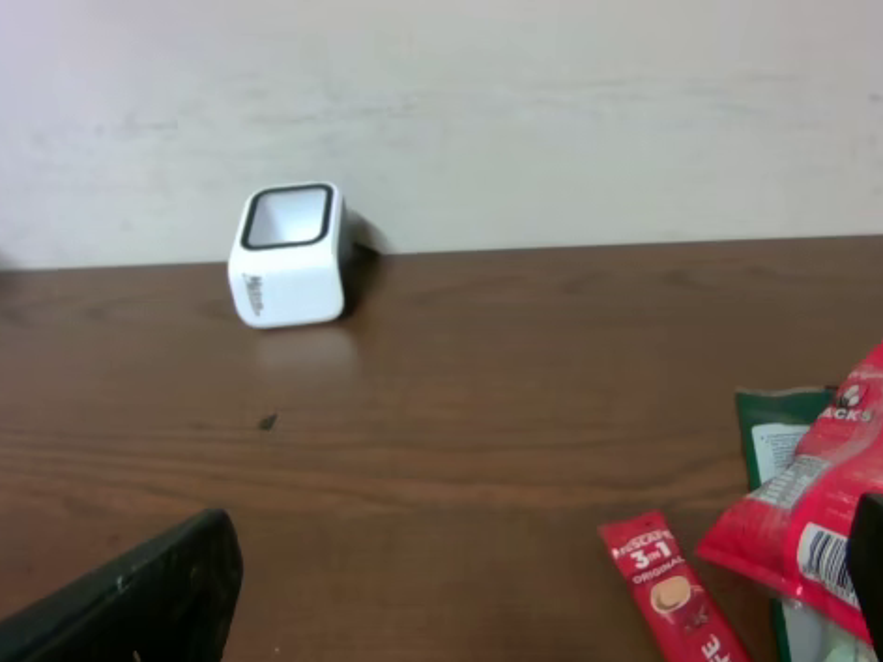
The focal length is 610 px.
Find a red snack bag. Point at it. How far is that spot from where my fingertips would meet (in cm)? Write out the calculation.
Where the fingertips would meet: pixel (530, 556), depth ~ 9.5 cm
Red snack bag: pixel (700, 646), depth ~ 23.9 cm
Ahead = object depth - fingertip depth = 23.9 - 9.5 = 14.4 cm
Right of the fingertips ~ 6.7 cm
Down from the fingertips ~ 8.9 cm
Total distance = sqrt(ahead**2 + right**2 + down**2) = sqrt(14.4**2 + 6.7**2 + 8.9**2) = 18.2 cm
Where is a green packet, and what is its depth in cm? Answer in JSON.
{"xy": [775, 414], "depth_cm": 37.0}
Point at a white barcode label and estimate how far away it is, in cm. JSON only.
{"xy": [822, 543], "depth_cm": 23.1}
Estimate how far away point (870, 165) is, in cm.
56.8
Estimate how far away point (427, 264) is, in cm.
60.4
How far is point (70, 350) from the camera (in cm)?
50.2
